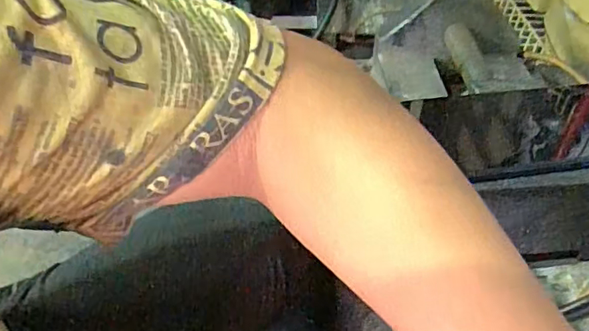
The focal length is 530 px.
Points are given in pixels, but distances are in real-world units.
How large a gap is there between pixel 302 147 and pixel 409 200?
5.0cm

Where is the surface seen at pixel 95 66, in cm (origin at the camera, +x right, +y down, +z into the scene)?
(-6.9, -3.5, 19.8)

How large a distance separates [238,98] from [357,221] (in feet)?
0.228

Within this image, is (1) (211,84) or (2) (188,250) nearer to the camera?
(1) (211,84)

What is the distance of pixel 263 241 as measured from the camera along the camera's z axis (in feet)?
1.490

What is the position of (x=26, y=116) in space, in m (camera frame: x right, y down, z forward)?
(-0.088, -0.016, 0.190)

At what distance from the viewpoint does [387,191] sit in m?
0.210

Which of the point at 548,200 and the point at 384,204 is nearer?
the point at 384,204

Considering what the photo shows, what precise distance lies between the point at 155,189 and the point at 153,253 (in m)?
0.247

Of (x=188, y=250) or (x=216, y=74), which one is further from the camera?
(x=188, y=250)

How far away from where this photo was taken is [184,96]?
213mm

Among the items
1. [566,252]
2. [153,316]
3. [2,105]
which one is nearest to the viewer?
[2,105]

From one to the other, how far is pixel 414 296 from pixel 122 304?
304 millimetres

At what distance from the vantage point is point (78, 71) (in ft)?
0.641

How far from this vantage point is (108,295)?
0.445 m

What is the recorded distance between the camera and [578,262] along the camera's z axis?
14.95 inches

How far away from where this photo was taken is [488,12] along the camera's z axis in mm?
469

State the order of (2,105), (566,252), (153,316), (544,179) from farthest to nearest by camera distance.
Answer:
(153,316) > (566,252) > (544,179) > (2,105)

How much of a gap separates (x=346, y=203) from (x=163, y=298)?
277mm

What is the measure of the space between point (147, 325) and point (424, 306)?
302mm

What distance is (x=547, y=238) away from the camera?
362 millimetres

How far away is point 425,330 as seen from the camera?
0.214 metres

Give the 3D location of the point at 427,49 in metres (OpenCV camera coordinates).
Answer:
(0.130, -0.113, 0.507)
